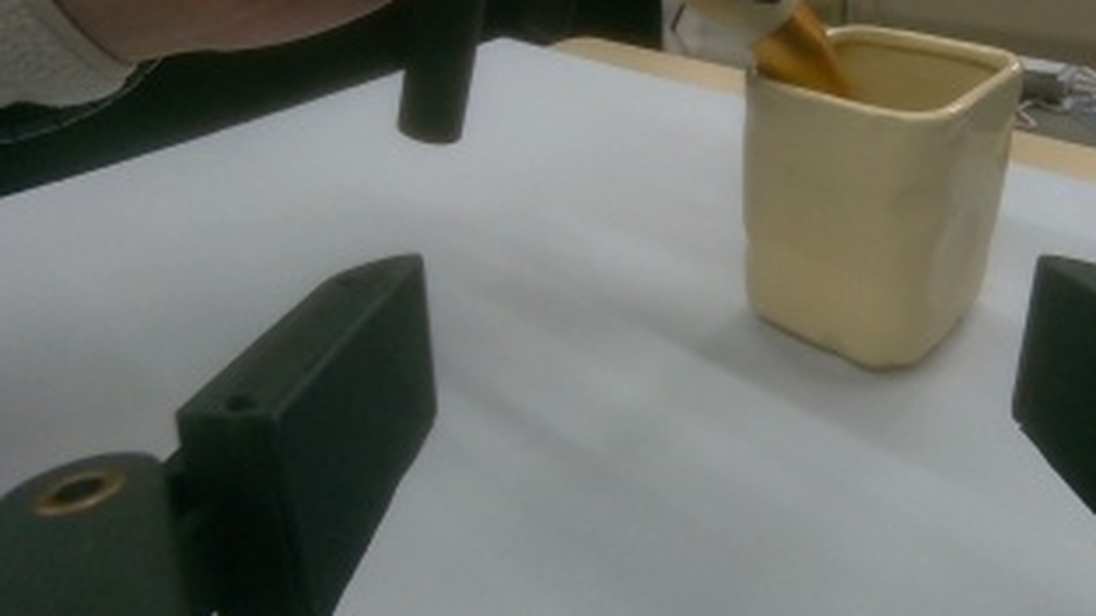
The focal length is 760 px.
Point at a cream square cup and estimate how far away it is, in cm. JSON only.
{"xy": [873, 169], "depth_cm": 25.0}
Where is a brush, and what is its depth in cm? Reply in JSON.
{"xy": [782, 26], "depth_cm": 26.5}
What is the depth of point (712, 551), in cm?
23.5
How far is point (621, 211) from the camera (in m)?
0.424
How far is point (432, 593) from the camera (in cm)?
22.9
